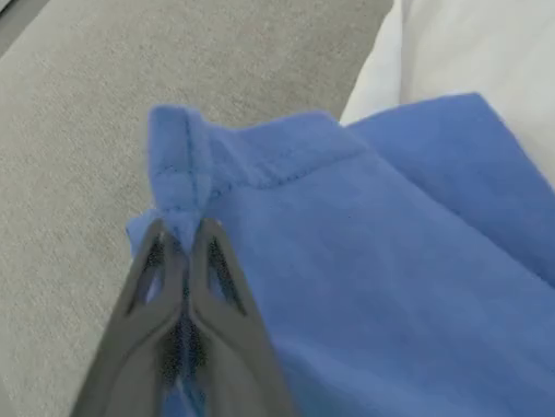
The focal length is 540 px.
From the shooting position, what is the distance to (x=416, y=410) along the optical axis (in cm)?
11.6

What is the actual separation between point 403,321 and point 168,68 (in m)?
0.194

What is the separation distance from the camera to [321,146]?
0.153 meters

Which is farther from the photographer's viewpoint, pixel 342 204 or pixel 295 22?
pixel 295 22

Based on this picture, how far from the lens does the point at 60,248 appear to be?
0.262 meters

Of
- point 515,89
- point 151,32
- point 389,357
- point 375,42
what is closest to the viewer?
point 389,357

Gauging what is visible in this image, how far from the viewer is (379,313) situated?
0.433 ft

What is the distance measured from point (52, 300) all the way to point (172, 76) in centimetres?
12.7

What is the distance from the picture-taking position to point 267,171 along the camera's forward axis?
145 millimetres

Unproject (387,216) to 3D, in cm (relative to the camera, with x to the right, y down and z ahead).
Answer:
(2.7, 0.2, 14.5)

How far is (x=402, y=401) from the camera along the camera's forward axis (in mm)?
117

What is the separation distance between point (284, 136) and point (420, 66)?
7.5 centimetres

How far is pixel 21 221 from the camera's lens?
285 mm

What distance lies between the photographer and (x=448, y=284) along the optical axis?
138 mm

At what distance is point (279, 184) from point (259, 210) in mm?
10

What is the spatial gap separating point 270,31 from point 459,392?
18.1 centimetres

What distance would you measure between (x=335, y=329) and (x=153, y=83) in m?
0.190

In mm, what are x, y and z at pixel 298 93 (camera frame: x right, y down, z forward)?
(8, -48, 227)

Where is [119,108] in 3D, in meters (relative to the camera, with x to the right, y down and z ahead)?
(-0.085, -0.054, 0.281)

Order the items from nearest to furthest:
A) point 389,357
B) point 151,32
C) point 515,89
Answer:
point 389,357 < point 515,89 < point 151,32

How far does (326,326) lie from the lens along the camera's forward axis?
0.127 meters

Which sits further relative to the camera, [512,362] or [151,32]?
[151,32]
